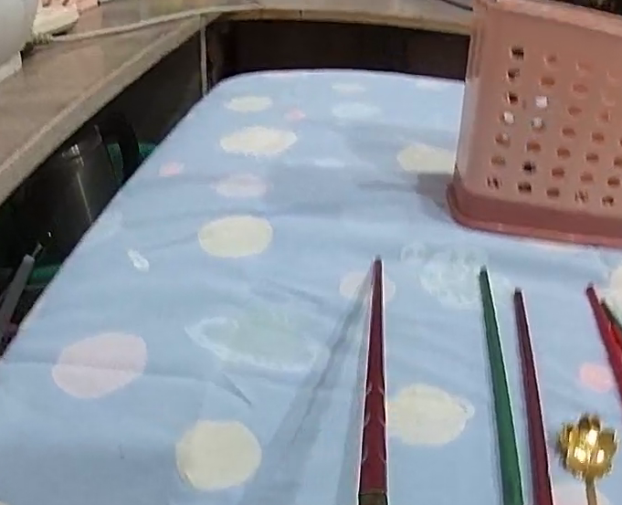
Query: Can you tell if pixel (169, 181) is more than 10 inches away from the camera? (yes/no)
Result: Yes.
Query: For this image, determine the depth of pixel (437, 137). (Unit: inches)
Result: From the viewpoint of this photo, pixel (437, 137) is 18.5 inches away.
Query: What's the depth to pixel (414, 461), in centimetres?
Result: From where the picture was taken, pixel (414, 461) is about 21.0 centimetres away.
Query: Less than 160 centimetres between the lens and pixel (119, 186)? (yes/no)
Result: Yes.
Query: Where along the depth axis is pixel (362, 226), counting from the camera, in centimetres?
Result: From the viewpoint of this photo, pixel (362, 226) is 35.0 centimetres away.
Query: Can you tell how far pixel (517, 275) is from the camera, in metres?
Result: The estimated depth of pixel (517, 275) from the camera is 0.311 metres.
